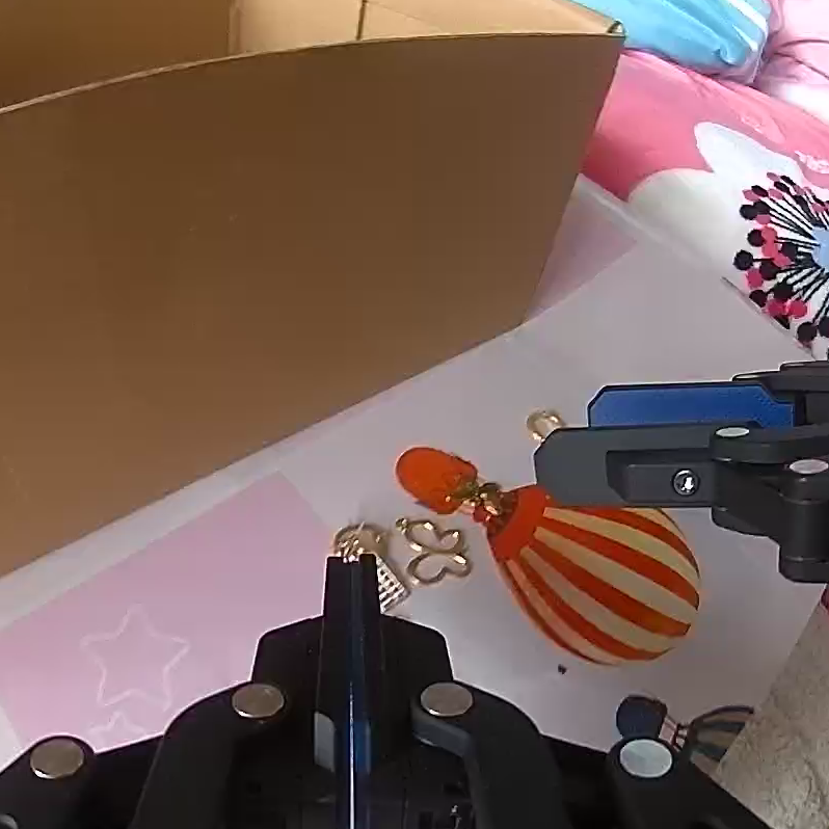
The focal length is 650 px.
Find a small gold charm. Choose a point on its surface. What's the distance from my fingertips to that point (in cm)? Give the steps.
Where the fingertips would meet: pixel (352, 595), depth ≈ 13.1 cm
Small gold charm: pixel (354, 534), depth ≈ 17.3 cm
Ahead = object depth - fingertip depth = 17.3 - 13.1 = 4.2 cm
Right of the fingertips ≈ 0.1 cm
Down from the fingertips ≈ -0.6 cm
Distance = √(ahead² + right² + down²) = √(4.2² + 0.1² + (-0.6)²) = 4.2 cm
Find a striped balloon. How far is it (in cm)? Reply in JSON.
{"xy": [608, 581], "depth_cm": 17.1}
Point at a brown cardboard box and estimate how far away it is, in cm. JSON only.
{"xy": [106, 215], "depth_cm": 9.7}
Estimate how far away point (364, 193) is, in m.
0.13
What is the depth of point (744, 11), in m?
0.42
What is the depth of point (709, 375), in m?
0.23
